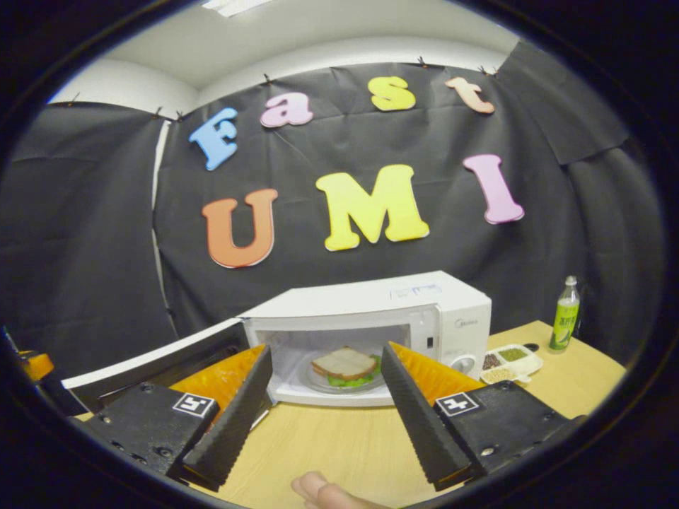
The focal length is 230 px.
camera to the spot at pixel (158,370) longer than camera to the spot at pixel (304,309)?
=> Nope
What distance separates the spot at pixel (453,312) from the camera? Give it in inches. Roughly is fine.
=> 11 inches
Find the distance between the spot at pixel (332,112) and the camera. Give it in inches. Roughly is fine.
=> 30 inches
